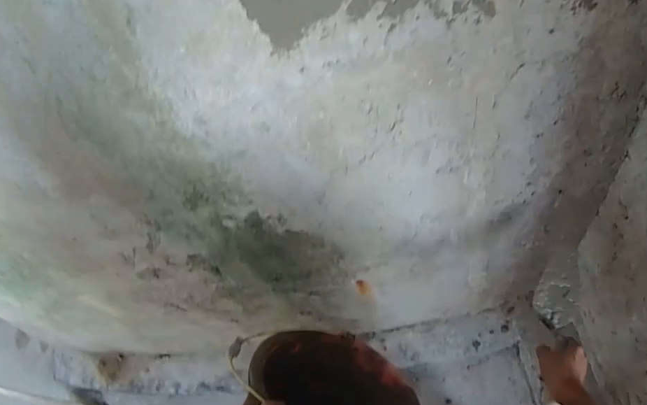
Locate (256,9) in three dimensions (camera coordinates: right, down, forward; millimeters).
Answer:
(-80, -206, 434)

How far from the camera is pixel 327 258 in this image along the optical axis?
0.887 metres

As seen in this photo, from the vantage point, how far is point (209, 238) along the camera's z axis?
2.655 feet

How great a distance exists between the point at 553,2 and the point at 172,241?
30.05 inches

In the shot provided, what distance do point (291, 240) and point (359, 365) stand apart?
270 millimetres

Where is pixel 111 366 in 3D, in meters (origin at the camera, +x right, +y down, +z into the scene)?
(-0.874, 0.678, 1.506)

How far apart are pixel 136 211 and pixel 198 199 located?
13.3 cm

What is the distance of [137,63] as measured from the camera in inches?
18.95

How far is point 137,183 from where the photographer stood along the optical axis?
2.194 ft

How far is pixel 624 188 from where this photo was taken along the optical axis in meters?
0.729

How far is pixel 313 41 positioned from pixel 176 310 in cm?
91.2

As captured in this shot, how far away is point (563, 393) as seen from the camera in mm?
492

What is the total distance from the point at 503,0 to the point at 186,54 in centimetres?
38.3

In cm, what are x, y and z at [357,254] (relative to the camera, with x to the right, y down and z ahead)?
(6.9, 11.0, 89.9)

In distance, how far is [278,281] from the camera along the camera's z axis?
0.986m

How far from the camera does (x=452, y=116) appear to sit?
583 millimetres

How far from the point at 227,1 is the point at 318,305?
873mm

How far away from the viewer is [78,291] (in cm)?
101.8
